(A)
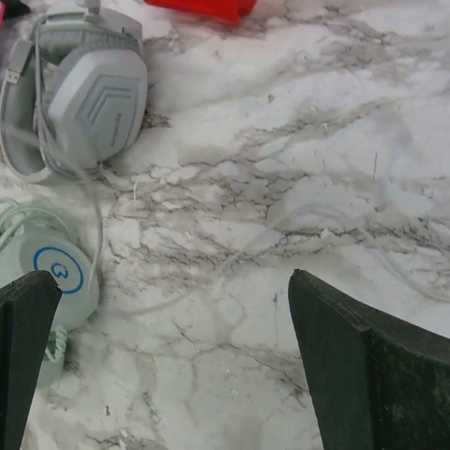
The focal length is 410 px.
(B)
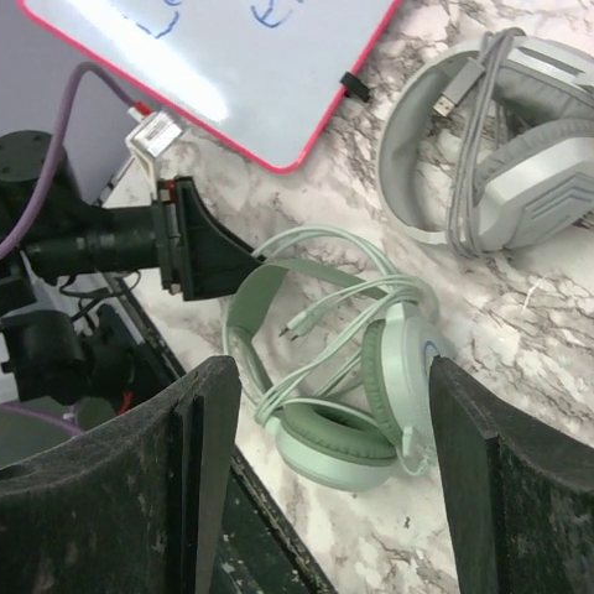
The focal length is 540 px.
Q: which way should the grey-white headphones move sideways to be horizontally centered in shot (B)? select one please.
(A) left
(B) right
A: A
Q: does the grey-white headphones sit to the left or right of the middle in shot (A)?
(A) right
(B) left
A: B
